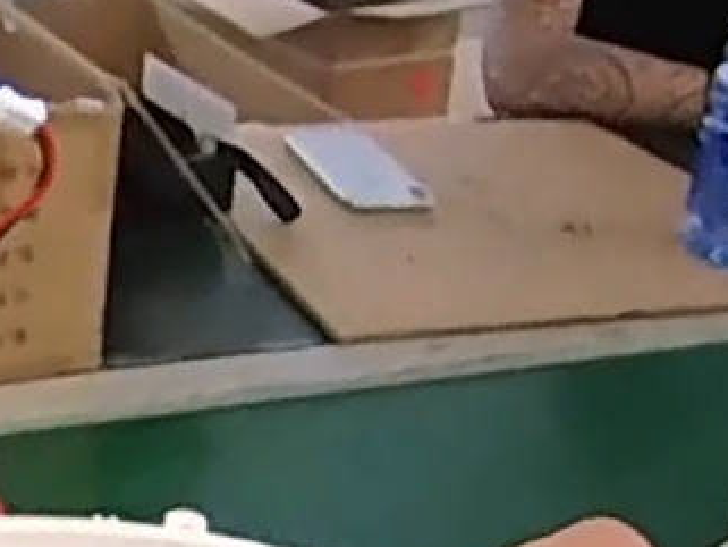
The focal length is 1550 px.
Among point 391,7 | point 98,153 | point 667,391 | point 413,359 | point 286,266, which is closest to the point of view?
point 98,153

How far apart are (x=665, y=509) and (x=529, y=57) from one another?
0.516 m

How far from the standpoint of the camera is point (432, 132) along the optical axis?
1.365 m

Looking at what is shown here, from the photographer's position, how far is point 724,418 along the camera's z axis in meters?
1.607

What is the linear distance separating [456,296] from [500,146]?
17.2cm

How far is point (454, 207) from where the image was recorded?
4.478 ft

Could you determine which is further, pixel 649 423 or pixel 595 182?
pixel 649 423

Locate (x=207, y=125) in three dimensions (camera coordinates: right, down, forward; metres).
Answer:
(-0.119, -0.112, 1.173)

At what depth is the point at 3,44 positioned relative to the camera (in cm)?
98.6

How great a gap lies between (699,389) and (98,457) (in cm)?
80.1

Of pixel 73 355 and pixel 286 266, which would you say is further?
pixel 286 266

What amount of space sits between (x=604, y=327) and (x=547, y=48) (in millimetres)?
522

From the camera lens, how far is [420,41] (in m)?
2.858

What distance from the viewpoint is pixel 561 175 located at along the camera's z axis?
140.5 centimetres

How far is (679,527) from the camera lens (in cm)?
170.5

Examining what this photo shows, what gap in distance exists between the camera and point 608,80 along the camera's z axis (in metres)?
1.453

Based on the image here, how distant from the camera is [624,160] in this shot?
4.639 feet

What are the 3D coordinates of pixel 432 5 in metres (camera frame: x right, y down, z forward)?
(0.121, -0.472, 2.735)

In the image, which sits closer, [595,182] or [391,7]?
[595,182]

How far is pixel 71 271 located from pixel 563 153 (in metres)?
0.631

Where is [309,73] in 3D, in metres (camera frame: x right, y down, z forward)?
(-0.093, -0.345, 2.672)

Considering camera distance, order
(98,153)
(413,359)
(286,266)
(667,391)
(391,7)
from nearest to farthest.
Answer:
(98,153) → (413,359) → (286,266) → (667,391) → (391,7)

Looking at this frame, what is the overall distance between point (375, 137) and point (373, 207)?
0.256ft
